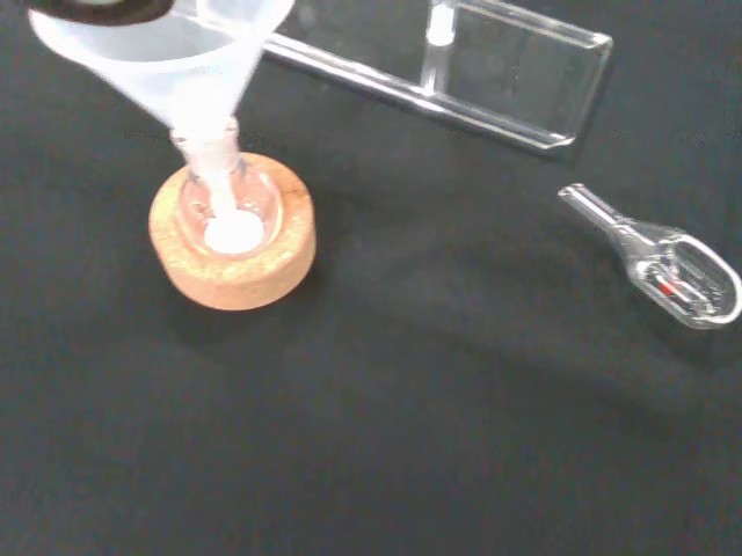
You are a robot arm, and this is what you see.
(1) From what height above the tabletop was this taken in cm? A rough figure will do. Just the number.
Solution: 32
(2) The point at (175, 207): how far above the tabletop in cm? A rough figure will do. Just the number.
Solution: 3
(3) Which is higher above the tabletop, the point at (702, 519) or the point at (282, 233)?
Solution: point at (282, 233)
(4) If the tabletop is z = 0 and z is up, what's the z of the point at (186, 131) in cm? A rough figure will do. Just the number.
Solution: 10
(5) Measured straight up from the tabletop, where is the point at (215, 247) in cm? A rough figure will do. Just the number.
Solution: 3
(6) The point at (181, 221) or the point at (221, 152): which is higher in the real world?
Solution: point at (221, 152)
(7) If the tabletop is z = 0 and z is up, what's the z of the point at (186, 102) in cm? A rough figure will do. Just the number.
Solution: 13
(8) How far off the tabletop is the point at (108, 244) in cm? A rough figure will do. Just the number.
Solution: 0
